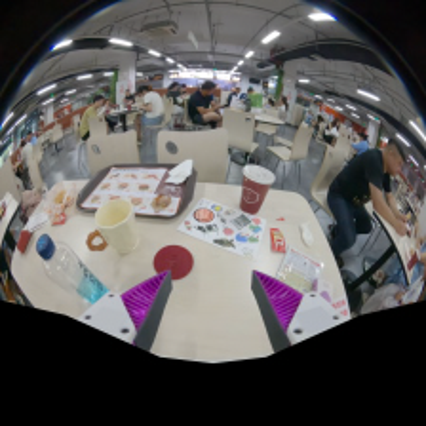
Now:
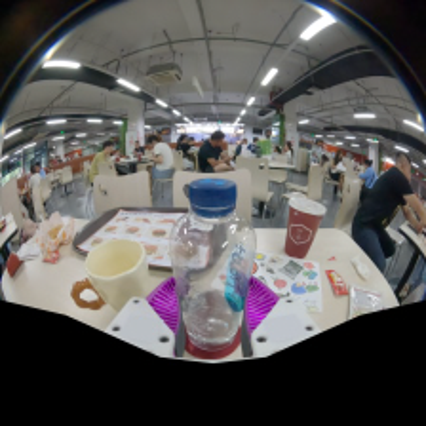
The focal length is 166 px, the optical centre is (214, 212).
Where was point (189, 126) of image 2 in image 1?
[182, 72]
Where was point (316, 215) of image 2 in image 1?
[262, 184]
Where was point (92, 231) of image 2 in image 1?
[90, 189]
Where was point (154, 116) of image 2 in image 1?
[147, 64]
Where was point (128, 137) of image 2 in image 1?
[118, 87]
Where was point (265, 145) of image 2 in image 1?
[256, 99]
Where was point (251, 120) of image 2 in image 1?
[249, 70]
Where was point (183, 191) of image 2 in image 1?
[166, 147]
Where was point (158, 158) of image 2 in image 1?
[148, 107]
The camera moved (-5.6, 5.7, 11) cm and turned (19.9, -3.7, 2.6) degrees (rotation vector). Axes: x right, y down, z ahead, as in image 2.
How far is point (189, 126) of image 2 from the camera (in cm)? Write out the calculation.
Same point in image 1: (182, 72)
Lens distortion: too large to triangulate
Depth by eye ≈ 679.5 cm
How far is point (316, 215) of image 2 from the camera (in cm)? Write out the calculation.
Same point in image 1: (262, 184)
Lens distortion: too large to triangulate
Depth by eye ≈ 28.5 cm
